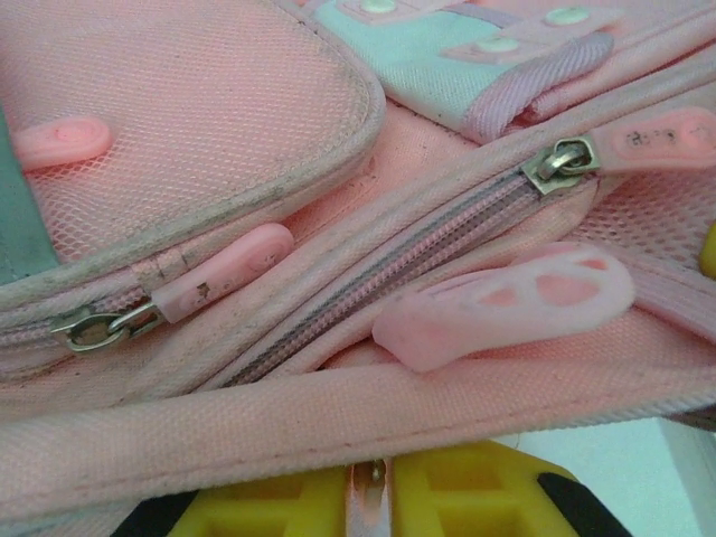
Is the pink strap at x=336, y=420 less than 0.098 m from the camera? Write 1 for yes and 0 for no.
1

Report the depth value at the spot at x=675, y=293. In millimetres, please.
79 mm

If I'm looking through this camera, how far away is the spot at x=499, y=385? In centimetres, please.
7 cm

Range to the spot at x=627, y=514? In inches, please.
8 in

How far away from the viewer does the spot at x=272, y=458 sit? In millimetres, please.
62 mm

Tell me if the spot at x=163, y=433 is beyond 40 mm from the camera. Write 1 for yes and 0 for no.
1

